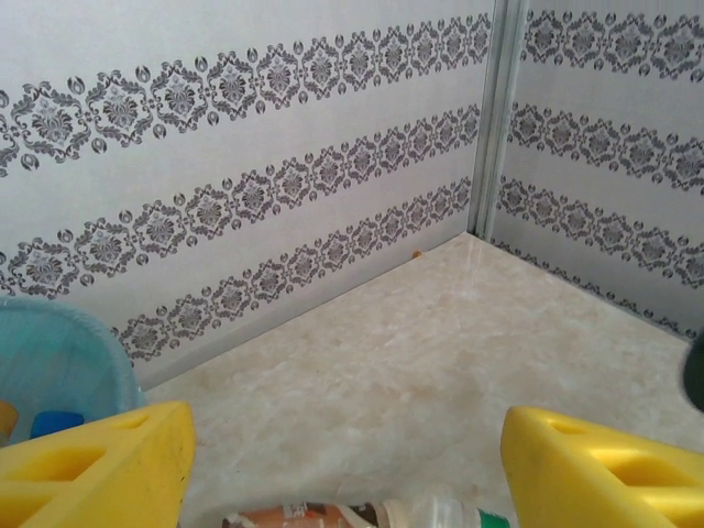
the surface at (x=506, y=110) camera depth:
731 millimeters
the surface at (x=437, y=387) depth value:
542 millimeters
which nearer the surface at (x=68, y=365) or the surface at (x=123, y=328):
the surface at (x=68, y=365)
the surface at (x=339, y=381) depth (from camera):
558 millimeters
